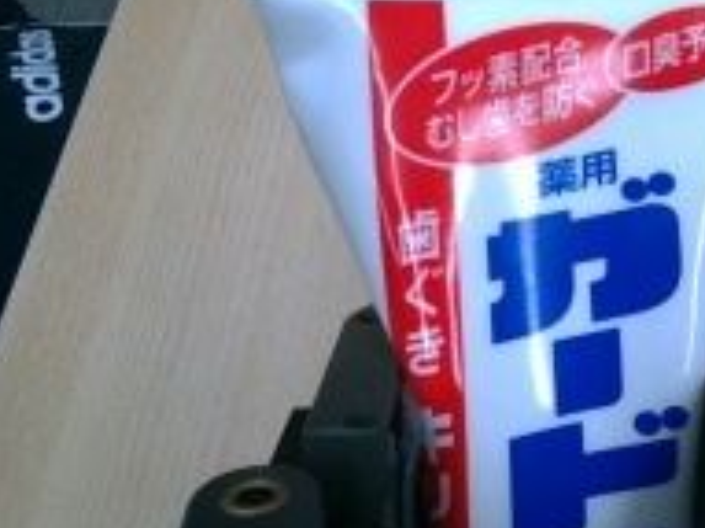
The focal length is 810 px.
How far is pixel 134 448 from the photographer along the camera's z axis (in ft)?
0.590

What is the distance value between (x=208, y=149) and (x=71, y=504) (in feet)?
0.297

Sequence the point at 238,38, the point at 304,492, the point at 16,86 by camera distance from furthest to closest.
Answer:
the point at 16,86 → the point at 238,38 → the point at 304,492

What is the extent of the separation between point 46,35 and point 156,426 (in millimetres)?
199

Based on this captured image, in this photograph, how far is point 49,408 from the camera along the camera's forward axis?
18.7 centimetres

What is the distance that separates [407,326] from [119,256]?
138 millimetres

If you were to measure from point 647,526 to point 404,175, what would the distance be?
0.045m

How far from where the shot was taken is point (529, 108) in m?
0.070

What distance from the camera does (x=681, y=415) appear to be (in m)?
0.078

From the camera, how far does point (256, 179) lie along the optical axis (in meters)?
0.207

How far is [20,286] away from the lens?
0.661 ft

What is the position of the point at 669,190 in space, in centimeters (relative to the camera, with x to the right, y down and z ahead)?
(3.0, -0.7, 7.2)

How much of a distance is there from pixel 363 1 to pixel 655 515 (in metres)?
0.059

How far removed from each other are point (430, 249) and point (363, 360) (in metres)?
0.017

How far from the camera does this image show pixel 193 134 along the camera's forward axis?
0.216m

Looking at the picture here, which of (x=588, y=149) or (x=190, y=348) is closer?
(x=588, y=149)

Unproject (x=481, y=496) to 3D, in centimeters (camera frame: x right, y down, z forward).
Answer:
(1.3, 2.4, 8.0)

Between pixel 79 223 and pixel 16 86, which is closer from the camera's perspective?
pixel 79 223

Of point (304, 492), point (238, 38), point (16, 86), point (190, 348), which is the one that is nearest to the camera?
point (304, 492)

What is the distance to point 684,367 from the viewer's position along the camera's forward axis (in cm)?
7.7

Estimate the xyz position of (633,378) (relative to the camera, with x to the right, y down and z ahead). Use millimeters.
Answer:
(28, 11, 77)

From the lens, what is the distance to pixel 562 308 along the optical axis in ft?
0.245

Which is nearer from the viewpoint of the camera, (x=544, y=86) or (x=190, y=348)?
(x=544, y=86)
